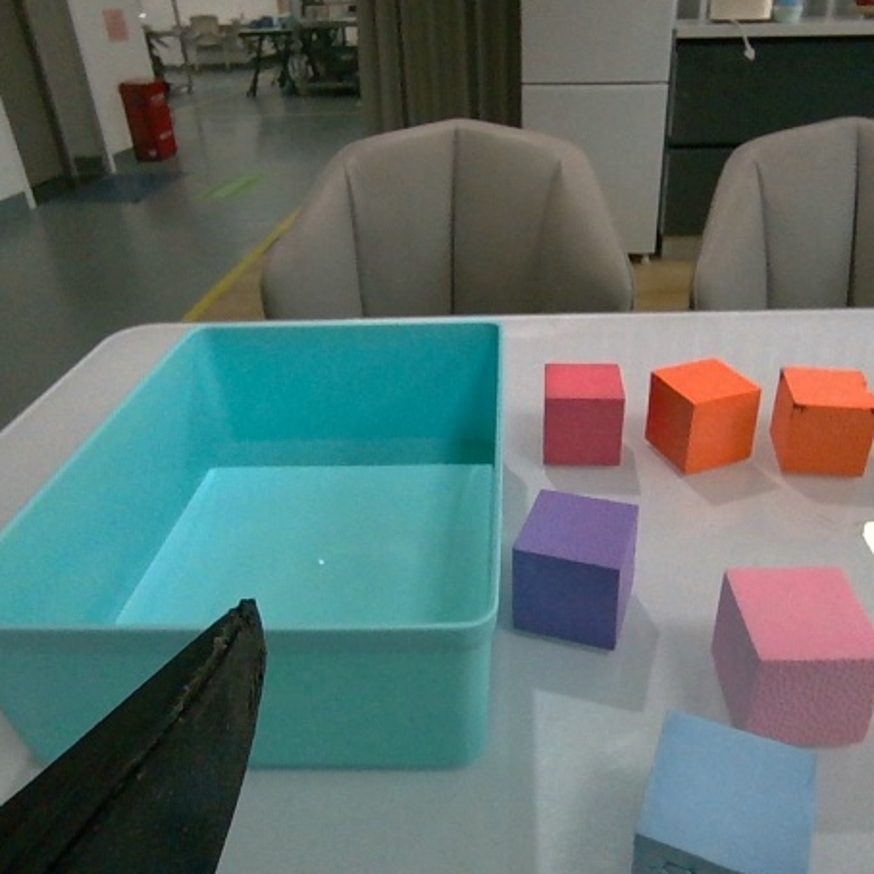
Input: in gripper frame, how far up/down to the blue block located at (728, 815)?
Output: down 19 cm
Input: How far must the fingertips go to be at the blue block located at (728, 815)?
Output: 22 cm
